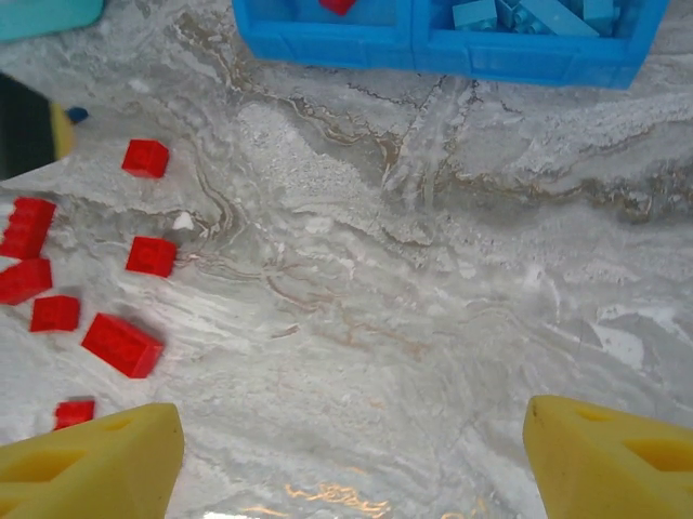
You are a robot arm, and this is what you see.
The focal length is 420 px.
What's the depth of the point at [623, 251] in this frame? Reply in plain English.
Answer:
The distance from the camera to the point at [623, 251] is 28.9 cm.
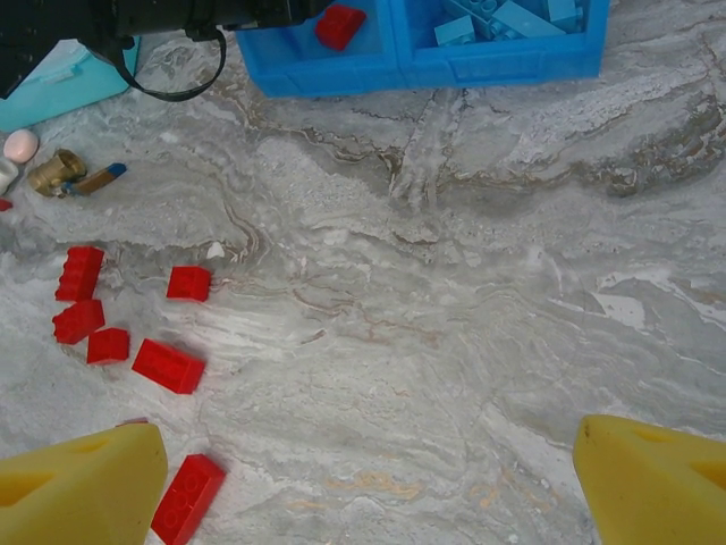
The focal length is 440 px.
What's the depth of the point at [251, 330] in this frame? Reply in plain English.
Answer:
The distance from the camera to the point at [251, 330] is 40.6 cm.
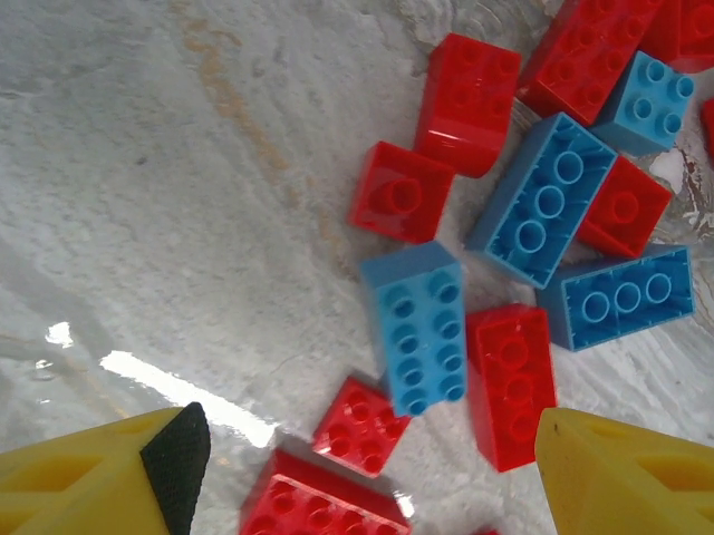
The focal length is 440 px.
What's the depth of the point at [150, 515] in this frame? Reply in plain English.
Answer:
The distance from the camera to the point at [150, 515] is 7.2 cm.
